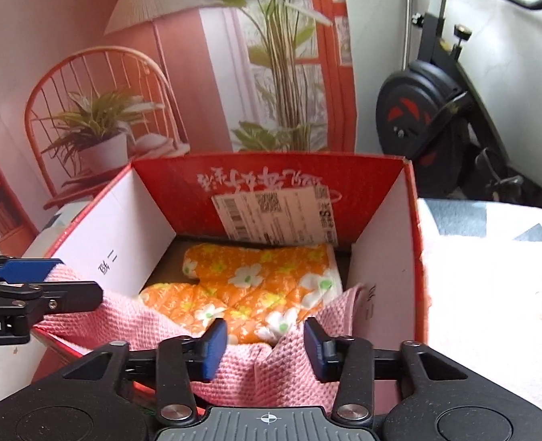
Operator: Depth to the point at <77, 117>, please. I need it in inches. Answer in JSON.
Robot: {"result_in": 24.2}
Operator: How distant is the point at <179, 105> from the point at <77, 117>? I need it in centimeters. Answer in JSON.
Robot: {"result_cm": 27.0}
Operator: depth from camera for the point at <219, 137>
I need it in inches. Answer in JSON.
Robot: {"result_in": 31.0}
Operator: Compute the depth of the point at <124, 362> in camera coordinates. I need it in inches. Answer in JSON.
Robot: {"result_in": 2.9}
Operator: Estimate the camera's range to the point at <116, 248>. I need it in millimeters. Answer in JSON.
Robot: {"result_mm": 303}
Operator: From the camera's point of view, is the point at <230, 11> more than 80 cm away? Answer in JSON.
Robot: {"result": false}
